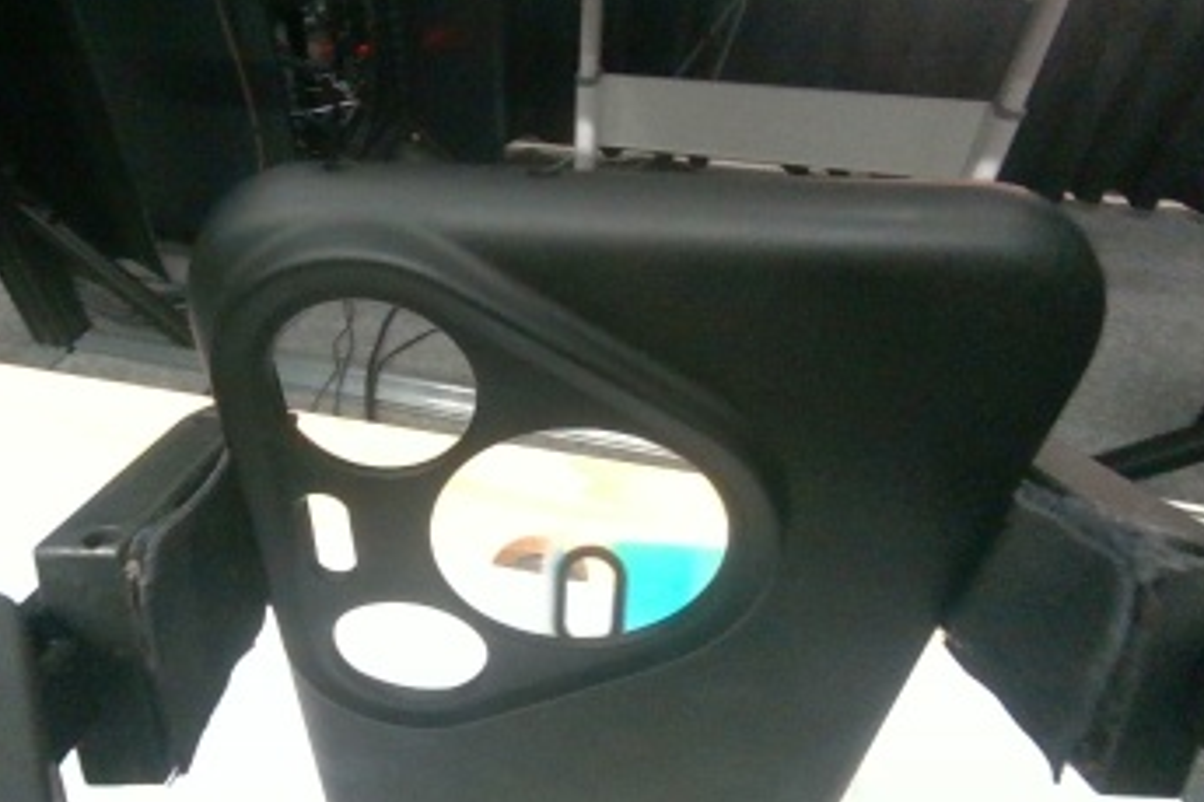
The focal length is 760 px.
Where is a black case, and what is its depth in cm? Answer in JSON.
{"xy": [831, 334], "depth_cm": 6.2}
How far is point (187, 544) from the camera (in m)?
0.07
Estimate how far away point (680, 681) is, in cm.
8.3
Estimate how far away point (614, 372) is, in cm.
6.4
